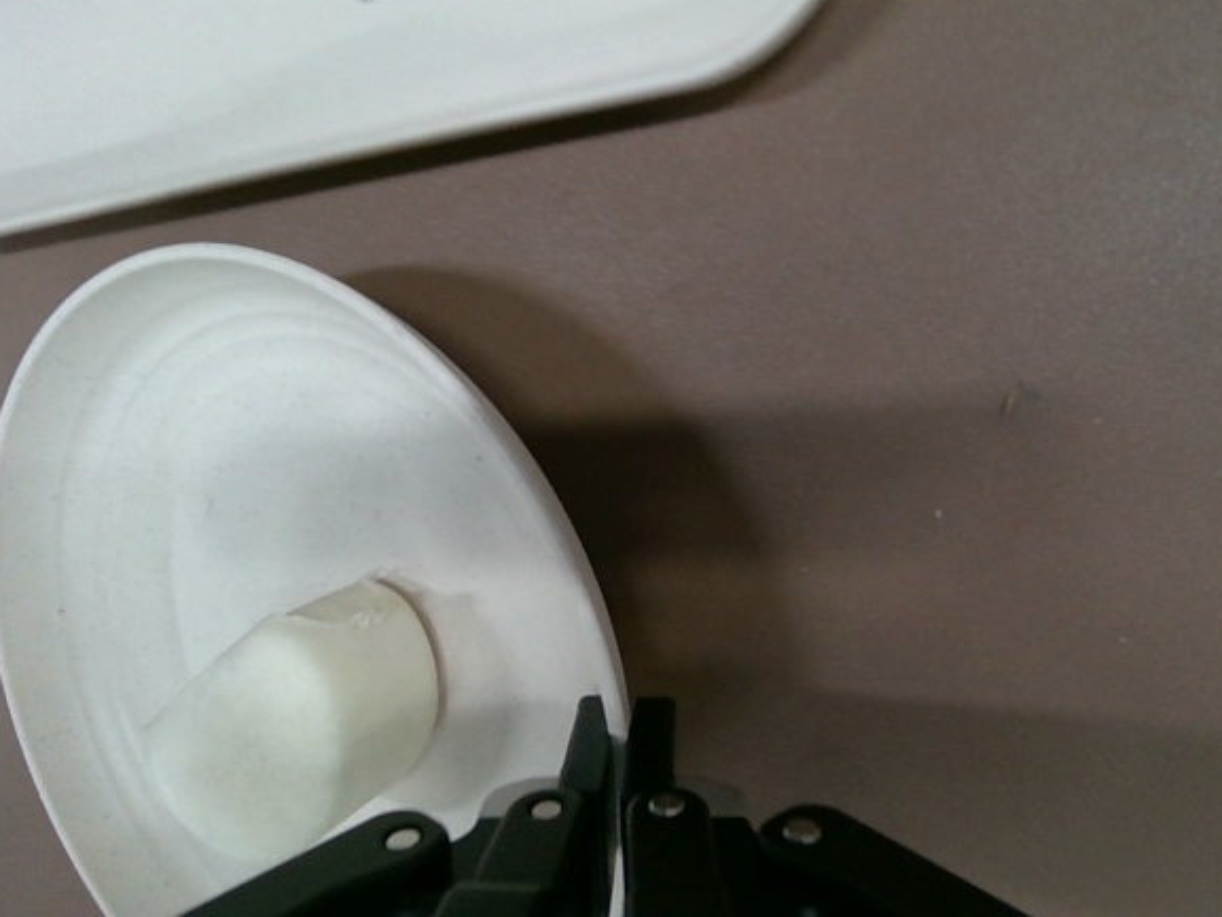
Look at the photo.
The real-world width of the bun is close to 4.1 cm.
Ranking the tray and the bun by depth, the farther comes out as the tray.
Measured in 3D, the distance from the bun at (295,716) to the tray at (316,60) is 14.5 cm.
